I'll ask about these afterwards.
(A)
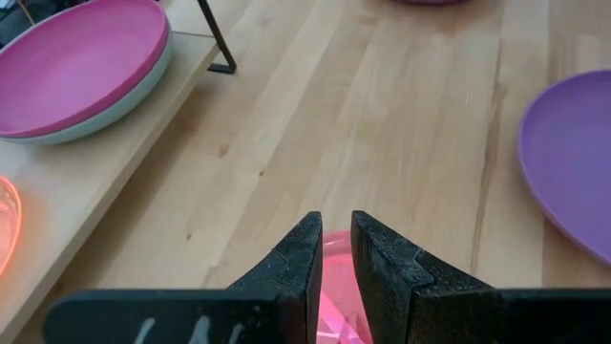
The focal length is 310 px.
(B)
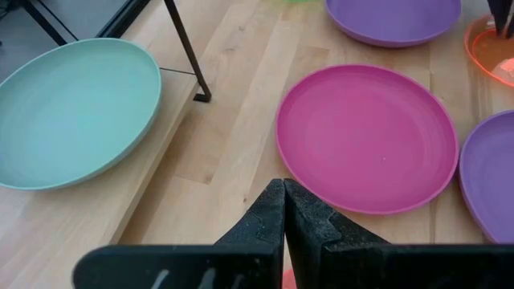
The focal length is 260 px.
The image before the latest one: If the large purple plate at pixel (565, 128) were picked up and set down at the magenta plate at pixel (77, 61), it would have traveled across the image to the left.
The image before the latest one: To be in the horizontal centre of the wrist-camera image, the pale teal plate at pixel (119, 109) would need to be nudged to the right.
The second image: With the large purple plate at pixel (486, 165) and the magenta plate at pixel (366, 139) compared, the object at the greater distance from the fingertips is the large purple plate.
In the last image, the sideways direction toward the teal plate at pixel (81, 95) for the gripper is left.
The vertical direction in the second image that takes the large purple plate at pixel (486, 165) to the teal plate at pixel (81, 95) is up.
